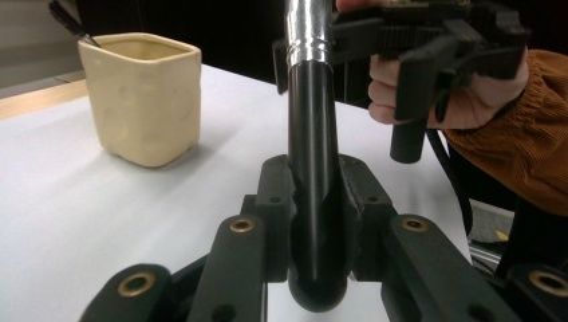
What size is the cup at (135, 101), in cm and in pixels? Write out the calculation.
Physical span ≈ 13.2 cm
Edge pixels: (134, 162), (137, 32)
Apparent span = sqrt((137 - 134)^2 + (162 - 32)^2) = 130 px
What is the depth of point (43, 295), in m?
0.17
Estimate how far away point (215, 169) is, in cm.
30.7
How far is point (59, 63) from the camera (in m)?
1.37
